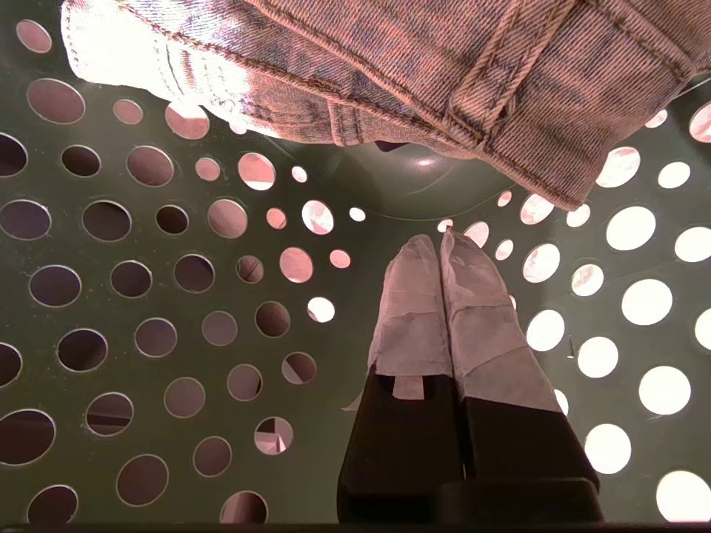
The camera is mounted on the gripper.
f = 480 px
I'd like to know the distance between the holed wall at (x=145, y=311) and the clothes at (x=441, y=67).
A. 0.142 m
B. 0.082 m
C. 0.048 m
A
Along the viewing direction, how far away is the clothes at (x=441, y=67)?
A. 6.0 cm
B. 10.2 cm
B
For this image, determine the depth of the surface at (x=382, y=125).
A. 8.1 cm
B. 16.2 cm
B
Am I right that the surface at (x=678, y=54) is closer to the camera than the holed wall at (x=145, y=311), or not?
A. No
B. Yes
B
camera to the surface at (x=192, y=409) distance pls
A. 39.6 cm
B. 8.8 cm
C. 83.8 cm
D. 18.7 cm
D
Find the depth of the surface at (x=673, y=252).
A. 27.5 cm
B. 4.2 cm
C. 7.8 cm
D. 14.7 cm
D
